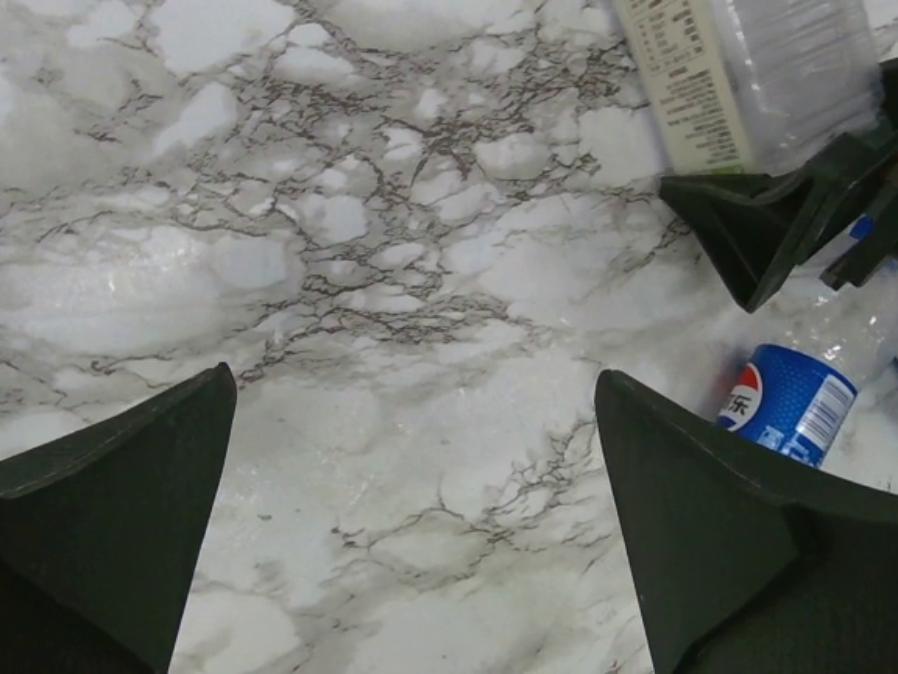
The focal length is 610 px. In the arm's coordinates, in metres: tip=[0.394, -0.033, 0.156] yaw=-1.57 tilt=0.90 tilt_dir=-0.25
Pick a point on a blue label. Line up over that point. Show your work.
Blue label: at (788, 404)
Spot straight below the gripper: (335, 345)
Gap right in the image ≈ 0.216 m
Gap up in the image ≈ -0.032 m
Image right, in the arm's axes = (cos(yaw), sin(yaw)) = (cos(-1.57), sin(-1.57)) = (0.001, -1.000)
Image up, in the arm's axes = (-sin(yaw), cos(yaw)) = (1.000, 0.001)
Move = gap right · image right + gap up · image up = 0.216 · (0.001, -1.000) + (-0.032) · (1.000, 0.001) = (-0.032, -0.216) m
Goal = tip + move = (0.394, -0.033) + (-0.032, -0.216) = (0.362, -0.249) m
Length of the move = √((-0.032)² + (-0.216)²) = 0.218 m
Lined up before the move (within 0.02 m)? 0.218 ≥ 0.02, so no
